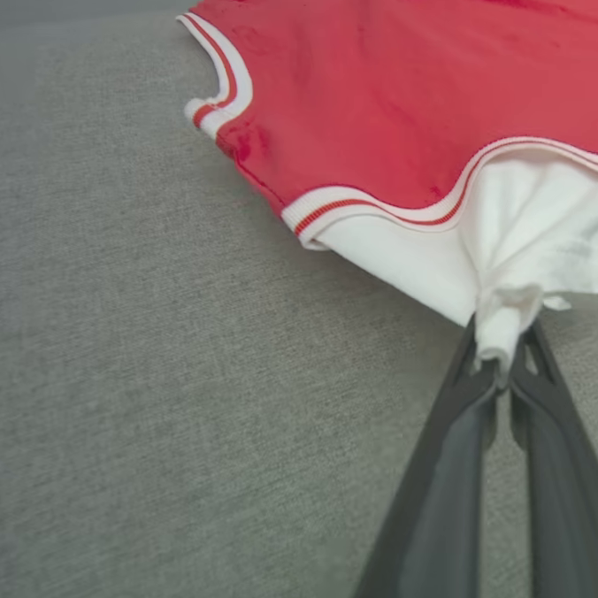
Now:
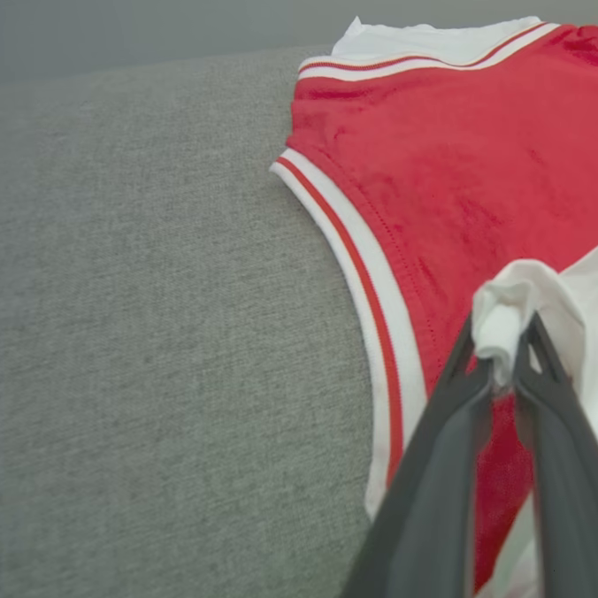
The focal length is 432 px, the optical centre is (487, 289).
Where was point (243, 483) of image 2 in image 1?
[202, 281]
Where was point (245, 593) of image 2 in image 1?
[207, 340]
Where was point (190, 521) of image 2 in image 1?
[165, 303]
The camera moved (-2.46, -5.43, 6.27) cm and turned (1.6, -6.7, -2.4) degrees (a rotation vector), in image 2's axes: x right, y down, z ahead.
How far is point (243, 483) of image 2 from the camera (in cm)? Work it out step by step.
Same point in image 1: (202, 281)
Lens distortion: small
Without the rotation = (202, 281) rotated by (-1.6, 6.7, 2.4) degrees = (270, 283)
Disparity in y = 283 - 483 = -200 px
Pixels from centre = 283 - 289 = -6 px
Depth = (focal length * move down - pixels from centre * move ahead) / disparity = (432 * (-5.43) - (-6) * 6.27) / (-200) = (-2345.76 - (-37.62)) / (-200) = -2308.14 / (-200) = 11.5 cm
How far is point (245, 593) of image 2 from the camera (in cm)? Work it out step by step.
Same point in image 1: (207, 340)
Lens distortion: too large to triangulate
Depth ~ 10.0 cm
